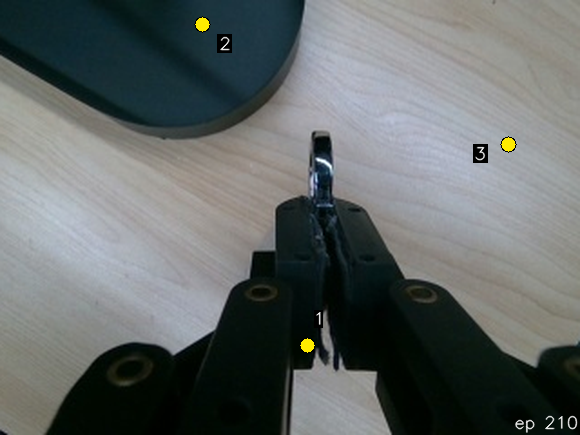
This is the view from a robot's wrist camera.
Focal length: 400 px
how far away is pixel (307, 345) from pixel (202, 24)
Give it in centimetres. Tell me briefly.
Straight-line distance, pixel (202, 24) to pixel (307, 345): 22.2 centimeters.

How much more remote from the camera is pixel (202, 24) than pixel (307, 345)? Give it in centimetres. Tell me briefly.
The distance from the camera to pixel (202, 24) exceeds that to pixel (307, 345) by 15.8 centimeters.

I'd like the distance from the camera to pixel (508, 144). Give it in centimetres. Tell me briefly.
From where the picture was taken, pixel (508, 144) is about 24.9 centimeters away.

